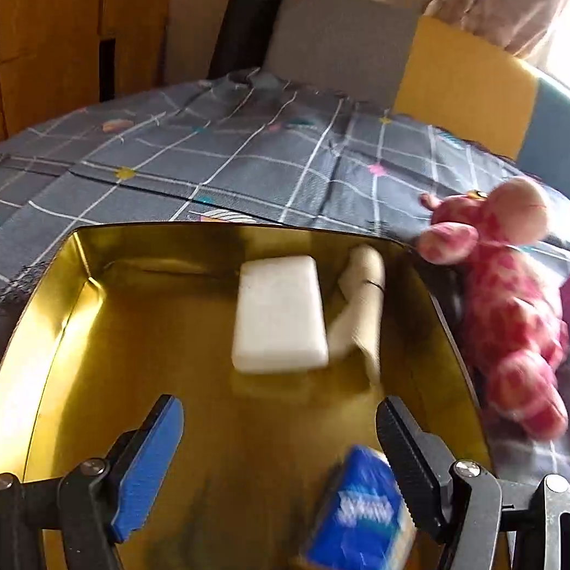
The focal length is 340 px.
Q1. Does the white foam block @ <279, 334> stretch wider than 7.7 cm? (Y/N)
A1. N

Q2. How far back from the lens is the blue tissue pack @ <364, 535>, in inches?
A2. 5.4 in

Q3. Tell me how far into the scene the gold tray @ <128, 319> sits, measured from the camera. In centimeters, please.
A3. 23.8 cm

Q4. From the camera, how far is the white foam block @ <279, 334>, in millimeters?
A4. 207 mm

